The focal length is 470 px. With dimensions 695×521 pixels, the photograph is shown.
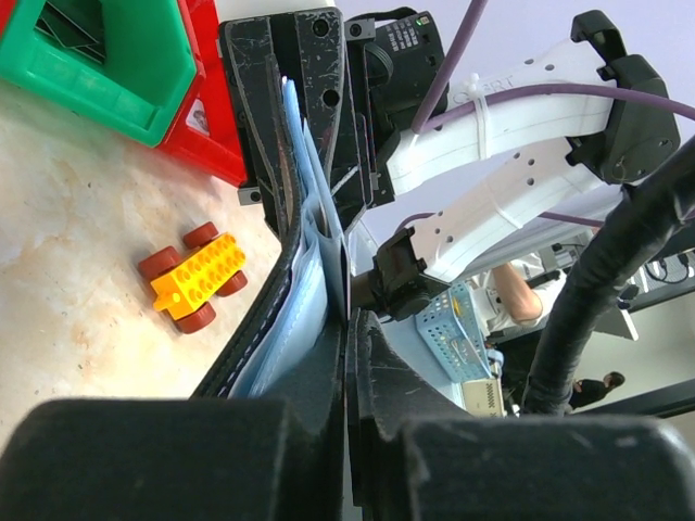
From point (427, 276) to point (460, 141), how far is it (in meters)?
0.189

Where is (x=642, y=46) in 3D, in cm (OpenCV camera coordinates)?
(45.5, -33.1, 70.8)

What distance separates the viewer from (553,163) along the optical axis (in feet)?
1.413

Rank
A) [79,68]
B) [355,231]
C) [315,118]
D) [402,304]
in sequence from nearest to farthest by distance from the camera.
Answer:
[315,118] → [79,68] → [402,304] → [355,231]

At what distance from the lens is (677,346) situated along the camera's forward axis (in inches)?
161.50

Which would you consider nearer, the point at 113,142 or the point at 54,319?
the point at 54,319

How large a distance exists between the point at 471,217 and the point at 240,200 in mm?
292

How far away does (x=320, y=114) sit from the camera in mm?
214

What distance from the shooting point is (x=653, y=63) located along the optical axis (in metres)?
0.723

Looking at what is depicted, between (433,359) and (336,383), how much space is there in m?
0.914

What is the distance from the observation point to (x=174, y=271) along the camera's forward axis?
1.071 feet

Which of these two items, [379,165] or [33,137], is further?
[379,165]

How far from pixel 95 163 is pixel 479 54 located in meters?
0.590

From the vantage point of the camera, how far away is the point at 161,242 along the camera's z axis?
1.205ft

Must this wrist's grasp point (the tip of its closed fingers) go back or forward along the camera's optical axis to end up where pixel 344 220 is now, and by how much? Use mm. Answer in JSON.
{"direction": "forward", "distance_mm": 91}

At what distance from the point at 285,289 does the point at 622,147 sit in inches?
14.86

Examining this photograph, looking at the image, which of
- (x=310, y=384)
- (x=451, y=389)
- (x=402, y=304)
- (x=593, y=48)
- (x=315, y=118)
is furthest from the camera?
(x=451, y=389)

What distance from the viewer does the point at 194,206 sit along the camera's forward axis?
0.427 m

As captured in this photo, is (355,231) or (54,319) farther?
(355,231)

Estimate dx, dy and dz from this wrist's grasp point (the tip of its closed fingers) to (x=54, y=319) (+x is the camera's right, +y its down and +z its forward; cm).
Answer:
(-16.5, 1.4, 11.3)

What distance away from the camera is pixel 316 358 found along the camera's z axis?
0.341 feet

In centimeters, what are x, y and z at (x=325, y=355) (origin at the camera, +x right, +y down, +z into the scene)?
(-0.5, 2.1, 10.4)

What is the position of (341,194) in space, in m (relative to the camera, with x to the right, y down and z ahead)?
(-0.003, -0.035, 0.252)

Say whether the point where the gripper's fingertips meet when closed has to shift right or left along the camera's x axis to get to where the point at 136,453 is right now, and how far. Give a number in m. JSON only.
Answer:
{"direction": "left", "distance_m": 0.017}

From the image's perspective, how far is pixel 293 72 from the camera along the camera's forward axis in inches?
8.65

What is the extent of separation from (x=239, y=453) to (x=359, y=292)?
0.555 metres

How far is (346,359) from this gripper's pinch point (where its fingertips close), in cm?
4.6
